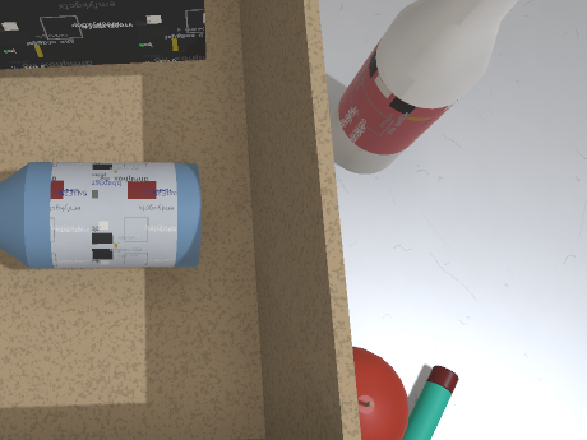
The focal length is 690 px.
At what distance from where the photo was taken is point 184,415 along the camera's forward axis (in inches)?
17.78

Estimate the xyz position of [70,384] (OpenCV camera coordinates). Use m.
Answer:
(-0.145, 0.108, 0.439)

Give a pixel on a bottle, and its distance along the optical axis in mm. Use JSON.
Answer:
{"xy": [439, 46], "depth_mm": 385}

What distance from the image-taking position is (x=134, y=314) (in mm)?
461

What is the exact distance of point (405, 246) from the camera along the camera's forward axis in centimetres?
52.6

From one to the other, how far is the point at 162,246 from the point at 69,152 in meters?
0.119

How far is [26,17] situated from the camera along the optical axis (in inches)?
16.14

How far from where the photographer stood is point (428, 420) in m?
0.475

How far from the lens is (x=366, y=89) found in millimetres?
447

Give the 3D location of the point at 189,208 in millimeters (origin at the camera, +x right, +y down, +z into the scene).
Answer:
(-64, -7, 421)

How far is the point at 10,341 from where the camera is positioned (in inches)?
17.19

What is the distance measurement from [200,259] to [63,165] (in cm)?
11.9

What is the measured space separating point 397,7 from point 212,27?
0.515 ft

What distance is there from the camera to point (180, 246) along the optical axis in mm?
425
